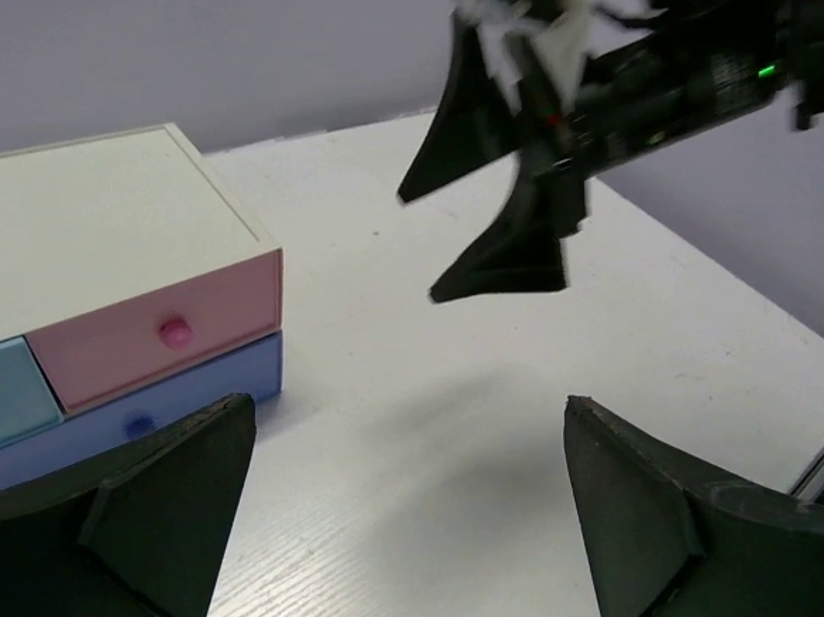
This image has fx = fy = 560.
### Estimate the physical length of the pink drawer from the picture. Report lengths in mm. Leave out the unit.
150

